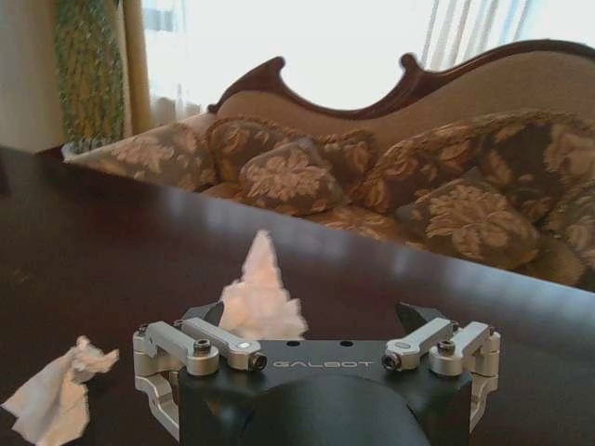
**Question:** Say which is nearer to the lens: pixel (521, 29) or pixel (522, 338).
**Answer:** pixel (522, 338)

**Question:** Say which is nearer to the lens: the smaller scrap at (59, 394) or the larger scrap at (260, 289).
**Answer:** the smaller scrap

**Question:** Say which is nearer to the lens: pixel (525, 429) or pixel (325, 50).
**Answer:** pixel (525, 429)

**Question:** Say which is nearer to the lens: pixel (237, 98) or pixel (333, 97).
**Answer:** pixel (237, 98)

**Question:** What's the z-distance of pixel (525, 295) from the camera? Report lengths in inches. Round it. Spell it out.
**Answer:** sixteen inches

